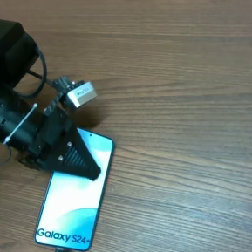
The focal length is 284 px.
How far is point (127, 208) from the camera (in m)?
0.389
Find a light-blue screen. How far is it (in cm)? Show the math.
Pixel: (72, 201)
Edges: (50, 184), (101, 196)
Apparent size = sqrt((101 - 50)^2 + (196 - 184)^2) = 52 px
True size: about 7.0 cm
Depth = focal length * true size / apparent size = 284 * 7.0 / 52 = 38.2 cm
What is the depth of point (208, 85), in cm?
44.1
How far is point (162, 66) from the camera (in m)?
0.468
